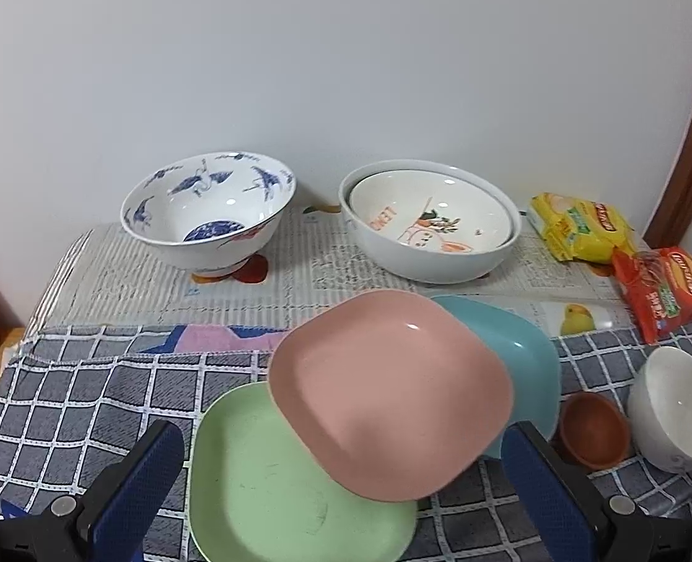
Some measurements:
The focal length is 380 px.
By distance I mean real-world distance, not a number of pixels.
> Straight-line distance, pixel <385, 73> to pixel <332, 116>? Reply in plain English.
The straight-line distance between pixel <385, 73> and pixel <332, 116> is 8.3 centimetres.
> Please tell me whether pixel <470, 259> or pixel <332, 116> is farther from the camera. Reply in plain English.
In terms of distance to the camera, between pixel <470, 259> and pixel <332, 116> the larger belongs to pixel <332, 116>.
> Pixel <90, 202> — depth? Reply in plain English.
Seen from the camera, pixel <90, 202> lies at a depth of 43.5 centimetres.
> I'm trying to figure out if pixel <158, 350> or pixel <385, 73> is closer to the camera. Which? Reply in plain English.
Pixel <158, 350> and pixel <385, 73> differ in depth, and the closer of them is pixel <158, 350>.
> Let me know the depth of pixel <393, 35>. Reply in plain English.
The range from the camera to pixel <393, 35> is 36.9 centimetres.
